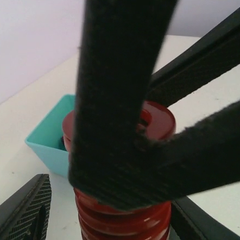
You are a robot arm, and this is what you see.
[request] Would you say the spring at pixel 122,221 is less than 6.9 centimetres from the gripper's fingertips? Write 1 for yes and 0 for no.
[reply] 1
